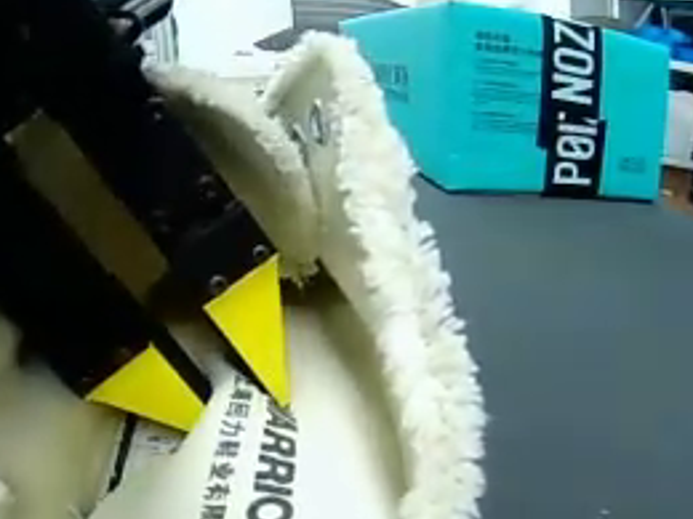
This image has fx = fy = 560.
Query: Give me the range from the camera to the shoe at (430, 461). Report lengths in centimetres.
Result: Approx. 7.2 centimetres.
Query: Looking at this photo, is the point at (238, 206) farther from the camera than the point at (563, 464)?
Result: No.
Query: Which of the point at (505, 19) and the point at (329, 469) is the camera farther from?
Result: The point at (505, 19).
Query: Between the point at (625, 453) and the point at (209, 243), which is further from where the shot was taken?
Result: The point at (625, 453).
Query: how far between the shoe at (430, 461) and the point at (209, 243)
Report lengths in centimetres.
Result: Approx. 6.6 centimetres.
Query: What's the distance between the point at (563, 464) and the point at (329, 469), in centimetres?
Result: Approx. 8.4 centimetres.
